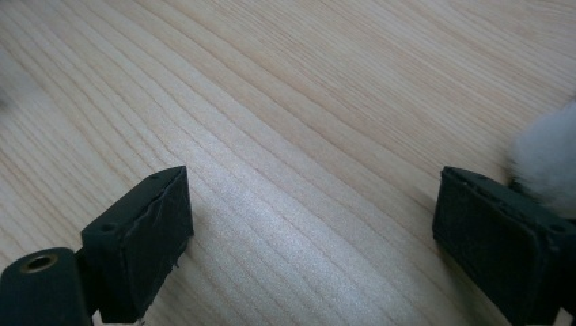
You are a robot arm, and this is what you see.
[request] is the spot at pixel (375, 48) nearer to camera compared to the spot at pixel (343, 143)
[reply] no
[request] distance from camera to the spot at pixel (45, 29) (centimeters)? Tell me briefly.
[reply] About 15cm.
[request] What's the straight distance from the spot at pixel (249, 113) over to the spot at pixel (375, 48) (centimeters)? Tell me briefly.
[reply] About 7cm.
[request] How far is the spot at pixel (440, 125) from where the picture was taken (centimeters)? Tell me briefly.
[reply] Its depth is about 12cm.
